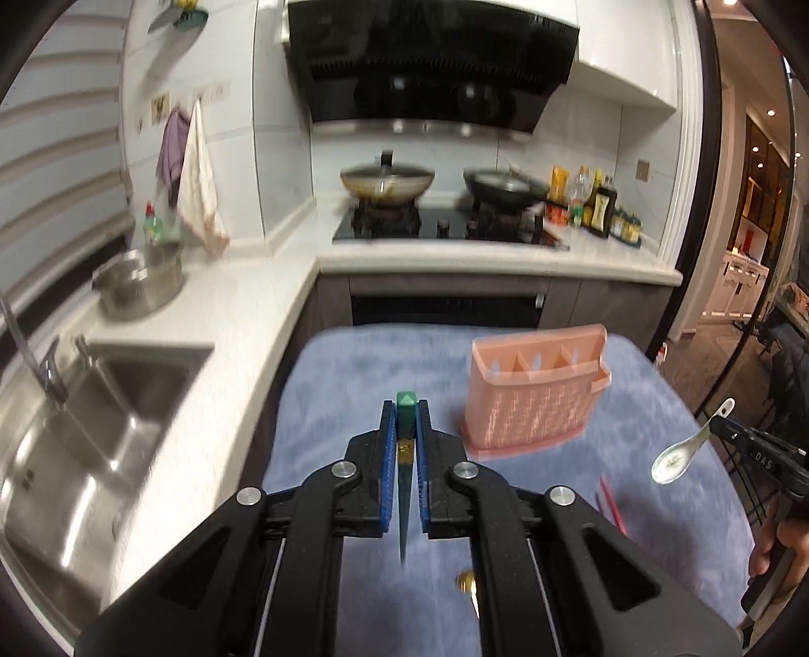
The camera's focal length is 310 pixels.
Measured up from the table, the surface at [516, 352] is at 12 cm.
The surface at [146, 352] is 6 cm above the table.
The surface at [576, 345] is 12 cm above the table.
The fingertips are 24 cm off the table.
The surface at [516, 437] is 3 cm above the table.
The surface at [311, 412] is 0 cm above the table.
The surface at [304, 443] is 0 cm above the table.
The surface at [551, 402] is 9 cm above the table.
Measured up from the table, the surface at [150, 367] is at 4 cm.
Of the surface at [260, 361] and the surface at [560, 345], the surface at [260, 361] is lower.
